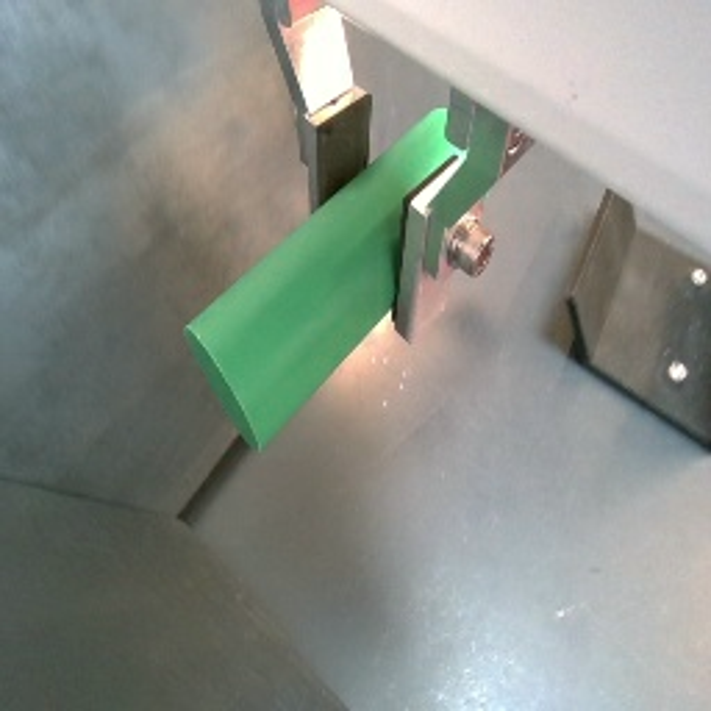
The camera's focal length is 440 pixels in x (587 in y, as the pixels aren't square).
In camera coordinates, pixel (354,567) has a depth of 217 millimetres.
The camera depth at pixel (542,573) is 219 millimetres.
The z-distance from the camera to pixel (256,98) is 253 millimetres.
Between pixel (515,295) and pixel (218,45), the one that comes first in depth is pixel (218,45).
